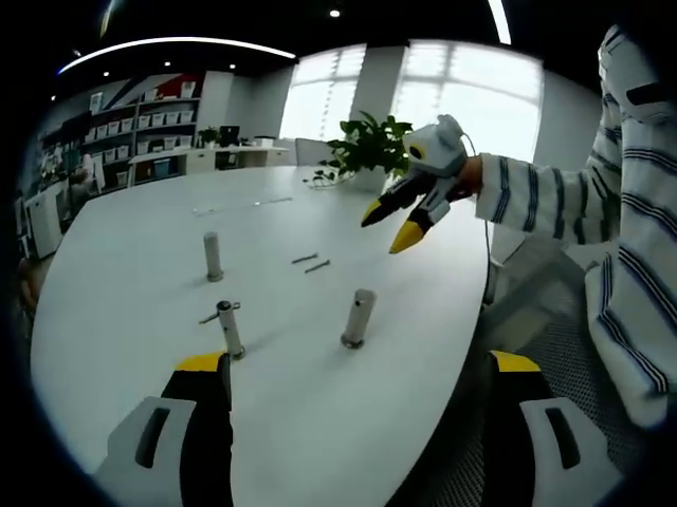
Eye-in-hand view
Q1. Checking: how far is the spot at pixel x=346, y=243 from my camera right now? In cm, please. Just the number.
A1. 44.0

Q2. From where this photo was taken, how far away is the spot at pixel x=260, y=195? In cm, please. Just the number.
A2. 62.0

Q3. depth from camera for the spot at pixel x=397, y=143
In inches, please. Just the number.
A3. 32.6

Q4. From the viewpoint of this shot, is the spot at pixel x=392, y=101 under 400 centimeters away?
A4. yes

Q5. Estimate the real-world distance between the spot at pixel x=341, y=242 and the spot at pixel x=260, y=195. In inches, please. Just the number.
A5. 13.9

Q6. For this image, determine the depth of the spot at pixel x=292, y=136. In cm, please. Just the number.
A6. 363.8

